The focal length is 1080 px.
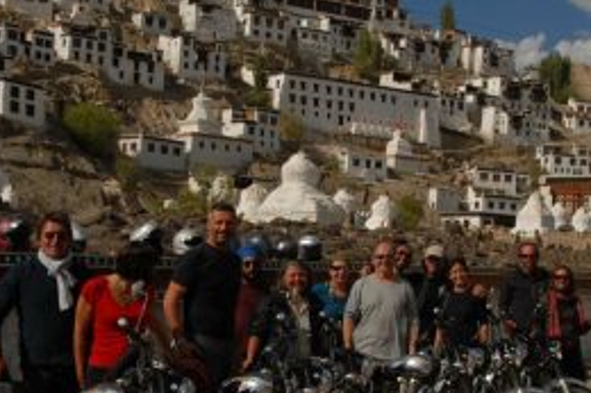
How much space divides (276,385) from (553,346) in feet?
13.7

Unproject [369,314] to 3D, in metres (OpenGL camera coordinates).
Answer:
(0.57, -0.91, -8.23)

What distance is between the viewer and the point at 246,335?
23.5ft

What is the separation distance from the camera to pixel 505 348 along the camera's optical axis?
30.3 feet

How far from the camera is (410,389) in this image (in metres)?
8.46

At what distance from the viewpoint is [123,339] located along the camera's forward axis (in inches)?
247

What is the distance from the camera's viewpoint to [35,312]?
6.45m

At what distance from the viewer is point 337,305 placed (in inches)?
343

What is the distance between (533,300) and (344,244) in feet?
14.8

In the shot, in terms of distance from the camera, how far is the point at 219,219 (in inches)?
269

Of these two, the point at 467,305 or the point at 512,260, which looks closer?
the point at 467,305

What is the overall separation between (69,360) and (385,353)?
2.67 metres

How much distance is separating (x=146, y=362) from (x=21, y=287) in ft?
3.62

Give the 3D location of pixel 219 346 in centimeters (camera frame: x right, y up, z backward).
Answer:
(-48, -95, -680)

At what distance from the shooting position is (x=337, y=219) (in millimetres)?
20460

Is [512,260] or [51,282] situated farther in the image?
[512,260]

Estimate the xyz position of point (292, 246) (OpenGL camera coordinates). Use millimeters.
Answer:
(-35, -531, -11334)

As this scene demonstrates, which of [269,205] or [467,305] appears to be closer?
[467,305]

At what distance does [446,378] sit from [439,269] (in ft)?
4.38

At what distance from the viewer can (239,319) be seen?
7.09m

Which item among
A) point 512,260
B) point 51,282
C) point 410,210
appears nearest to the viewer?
point 51,282

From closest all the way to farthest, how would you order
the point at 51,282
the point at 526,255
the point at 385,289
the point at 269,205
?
the point at 51,282, the point at 385,289, the point at 526,255, the point at 269,205

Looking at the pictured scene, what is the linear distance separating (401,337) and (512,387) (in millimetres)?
1486
